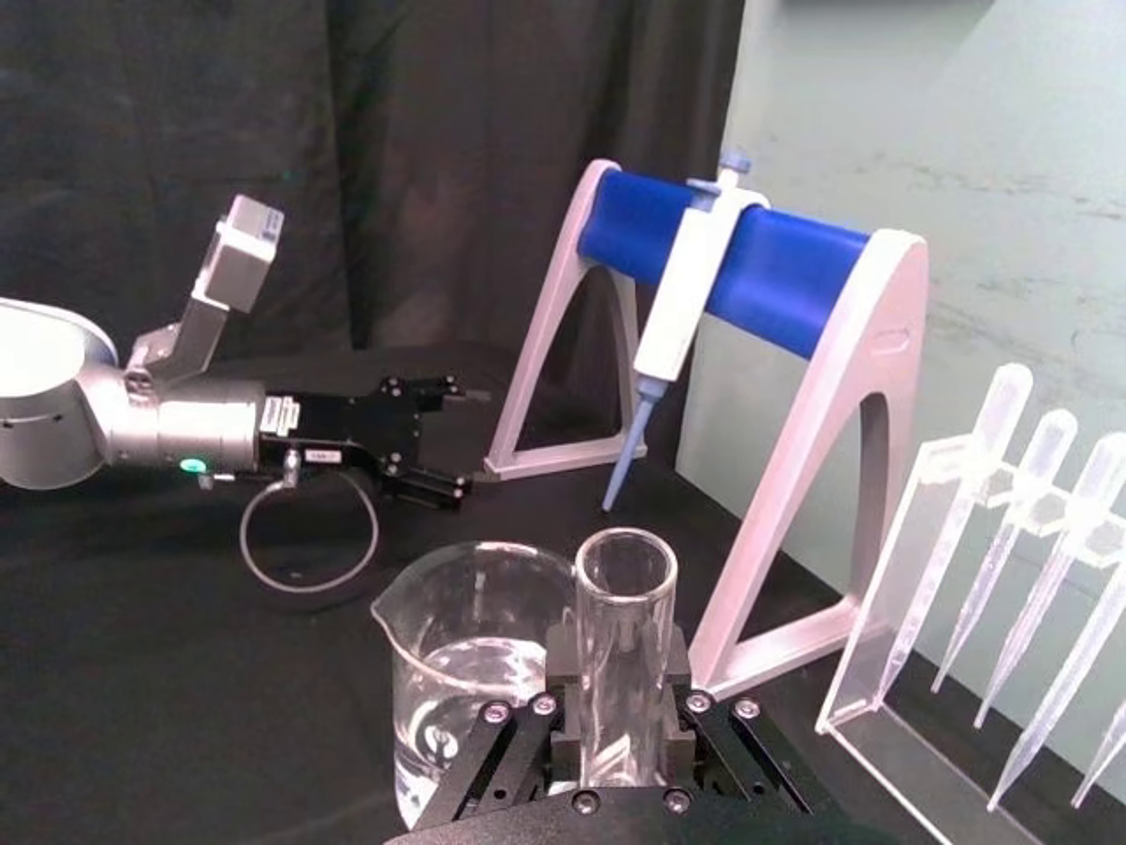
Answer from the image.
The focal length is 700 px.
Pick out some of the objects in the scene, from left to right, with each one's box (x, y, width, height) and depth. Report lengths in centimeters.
- glass beaker: [371, 542, 204, 285]; 35.1 cm
- blue and white pipette stand: [602, 153, 167, 359]; 40.4 cm
- clear acrylic rack: [816, 364, 310, 481]; 32.2 cm
- white pipette: [874, 363, 159, 339]; 29.9 cm
- white pipette: [931, 408, 146, 284]; 28.7 cm

